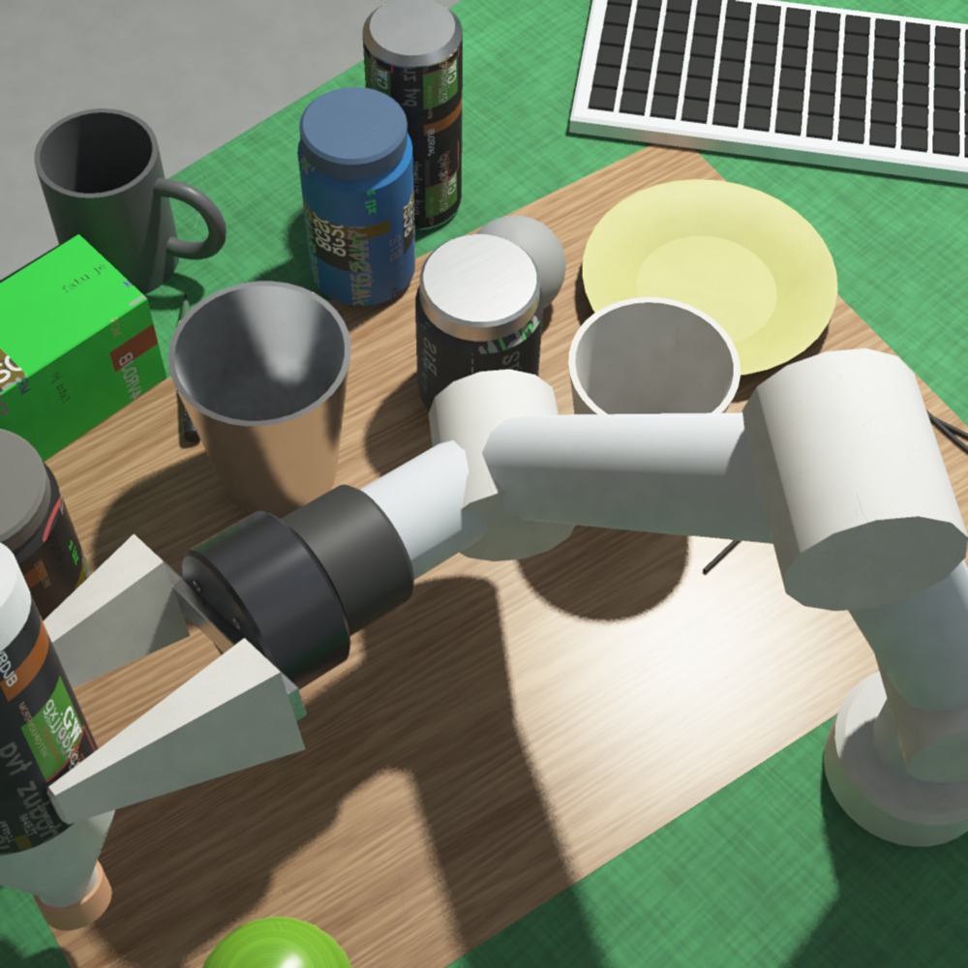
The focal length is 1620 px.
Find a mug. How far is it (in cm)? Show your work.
Location: (125, 212)
Endpoints: (52, 125), (174, 269)
Size in pixels = sqrt((174 - 52)^2 + (269 - 125)^2) = 189 px
Actual size ≈ 10.3 cm
Distance = focal length * actual size / size in pixels = 1620 * 10.3 / 189 = 88.3 cm
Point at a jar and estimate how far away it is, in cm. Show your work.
Location: (357, 195)
Endpoints: (351, 87), (362, 305)
Size in pixels = sqrt((362 - 351)^2 + (305 - 87)^2) = 218 px
Actual size ≈ 12.4 cm
Distance = focal length * actual size / size in pixels = 1620 * 12.4 / 218 = 92.1 cm
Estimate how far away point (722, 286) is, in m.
0.929
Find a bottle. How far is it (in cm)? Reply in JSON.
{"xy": [39, 760], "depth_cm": 60.9}
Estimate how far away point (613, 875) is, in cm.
74.4
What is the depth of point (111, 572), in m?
0.695
